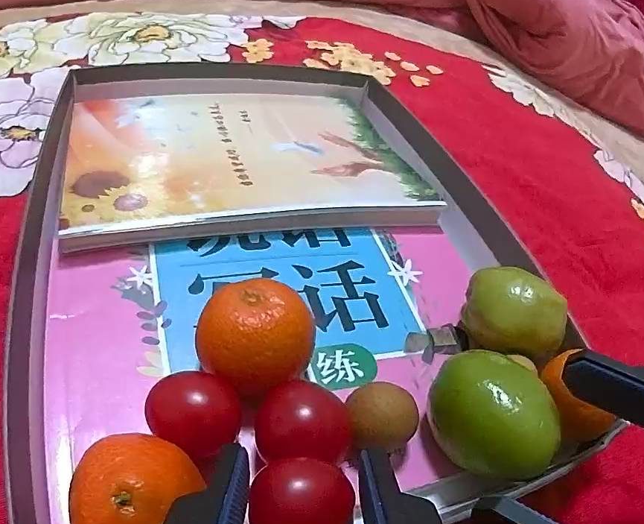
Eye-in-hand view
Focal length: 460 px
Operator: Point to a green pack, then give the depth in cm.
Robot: I can't see the green pack here.
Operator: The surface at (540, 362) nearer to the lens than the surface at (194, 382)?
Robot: no
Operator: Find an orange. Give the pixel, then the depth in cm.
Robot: (254, 337), 14.1 centimetres
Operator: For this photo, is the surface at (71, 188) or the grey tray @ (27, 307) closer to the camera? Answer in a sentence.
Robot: The grey tray @ (27, 307) is the nearer one.
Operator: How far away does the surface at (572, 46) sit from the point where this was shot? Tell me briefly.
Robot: Looks like 54.6 centimetres.
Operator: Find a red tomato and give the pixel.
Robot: (301, 504)
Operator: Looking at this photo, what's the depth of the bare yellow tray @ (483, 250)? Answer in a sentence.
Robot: There isn't a bare yellow tray in this view.
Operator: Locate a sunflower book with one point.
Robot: (236, 165)
